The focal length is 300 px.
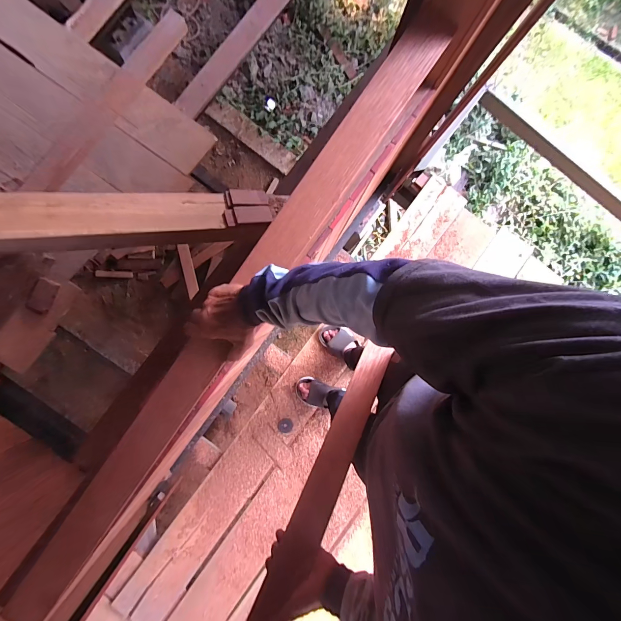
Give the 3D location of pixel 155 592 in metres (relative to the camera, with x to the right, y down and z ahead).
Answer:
(-0.614, 1.113, 1.203)

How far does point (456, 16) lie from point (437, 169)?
185.7cm

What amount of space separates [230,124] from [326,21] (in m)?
0.996

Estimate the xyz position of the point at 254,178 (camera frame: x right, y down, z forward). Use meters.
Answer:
(-0.375, -0.887, 2.049)

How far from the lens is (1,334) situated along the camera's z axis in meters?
1.092

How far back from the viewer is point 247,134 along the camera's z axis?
2039 millimetres

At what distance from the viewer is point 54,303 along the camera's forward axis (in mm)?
1114

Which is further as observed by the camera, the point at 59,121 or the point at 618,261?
the point at 618,261

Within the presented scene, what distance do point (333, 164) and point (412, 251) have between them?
930 millimetres

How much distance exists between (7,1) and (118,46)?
75.8 cm

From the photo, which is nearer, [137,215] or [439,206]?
[137,215]

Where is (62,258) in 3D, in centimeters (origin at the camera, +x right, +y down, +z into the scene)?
(-91.7, -19.3, 112.7)

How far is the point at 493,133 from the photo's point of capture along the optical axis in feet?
6.835

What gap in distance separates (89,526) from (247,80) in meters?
2.440

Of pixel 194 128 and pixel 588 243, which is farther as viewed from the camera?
pixel 588 243

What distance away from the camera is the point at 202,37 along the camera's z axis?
2.068 m

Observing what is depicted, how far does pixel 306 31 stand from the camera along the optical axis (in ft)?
6.820

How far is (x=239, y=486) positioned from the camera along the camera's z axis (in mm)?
1247

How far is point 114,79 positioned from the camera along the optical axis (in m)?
1.153

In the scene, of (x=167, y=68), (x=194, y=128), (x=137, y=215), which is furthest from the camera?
(x=167, y=68)

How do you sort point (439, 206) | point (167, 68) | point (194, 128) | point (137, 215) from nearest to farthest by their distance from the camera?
point (137, 215)
point (194, 128)
point (439, 206)
point (167, 68)

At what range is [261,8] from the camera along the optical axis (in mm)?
1235

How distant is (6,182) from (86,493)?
1248 mm
